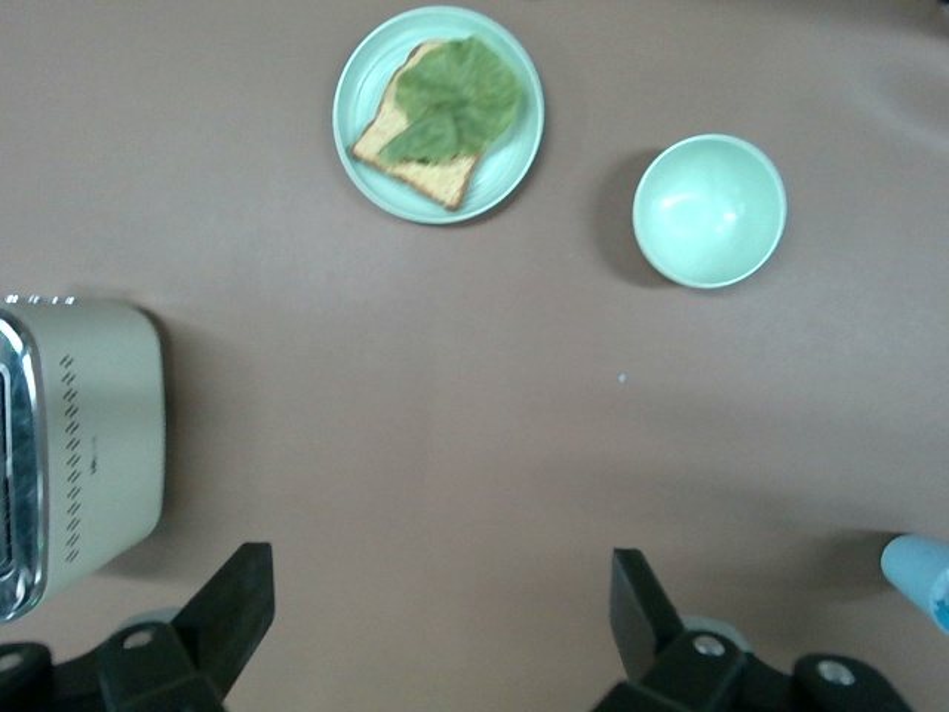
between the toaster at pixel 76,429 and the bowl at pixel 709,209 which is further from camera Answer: The bowl.
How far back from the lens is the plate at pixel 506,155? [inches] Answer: 21.9 in.
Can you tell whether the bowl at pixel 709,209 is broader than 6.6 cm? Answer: Yep.
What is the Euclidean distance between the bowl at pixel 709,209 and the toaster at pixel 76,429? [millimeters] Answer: 591 mm.
